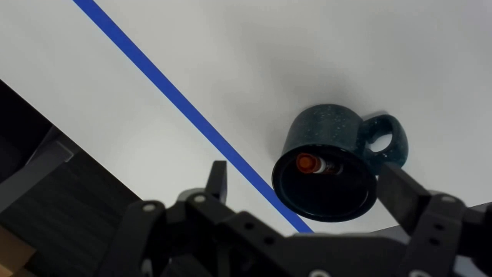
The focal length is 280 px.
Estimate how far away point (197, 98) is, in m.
0.38
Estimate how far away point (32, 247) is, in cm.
318.2
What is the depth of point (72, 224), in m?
2.68
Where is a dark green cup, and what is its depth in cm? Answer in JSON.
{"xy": [330, 135], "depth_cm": 26.7}
